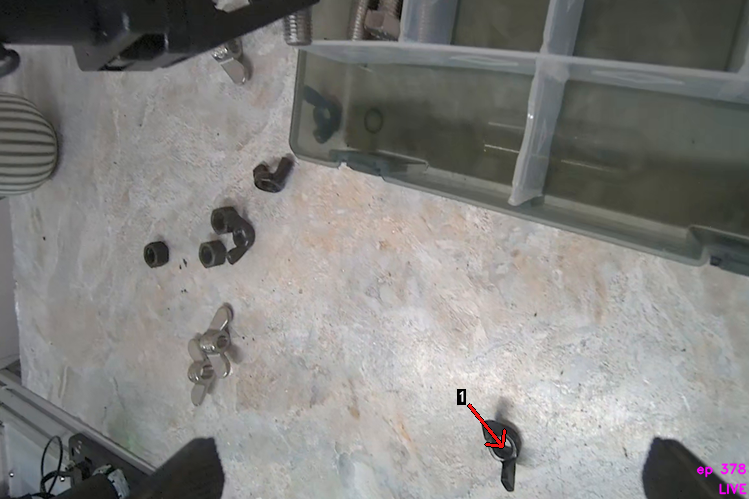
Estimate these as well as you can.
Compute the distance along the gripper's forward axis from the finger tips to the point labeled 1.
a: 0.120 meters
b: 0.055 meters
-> a
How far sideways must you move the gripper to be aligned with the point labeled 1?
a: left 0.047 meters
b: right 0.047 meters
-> b
